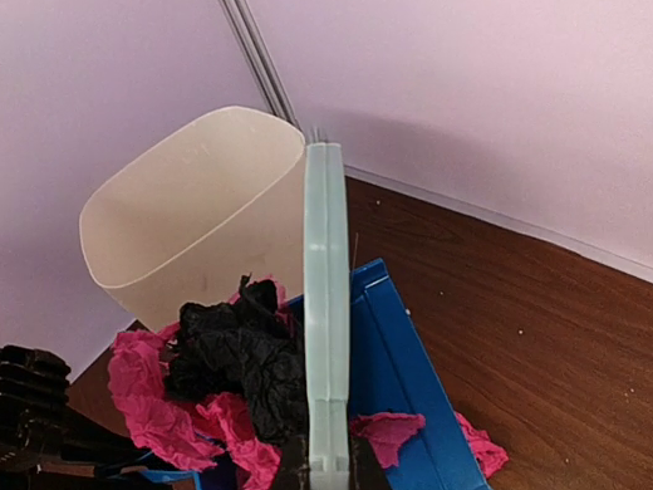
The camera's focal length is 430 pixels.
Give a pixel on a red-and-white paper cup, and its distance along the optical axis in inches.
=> The camera can't see the red-and-white paper cup from here.
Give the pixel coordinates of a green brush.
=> x=327, y=284
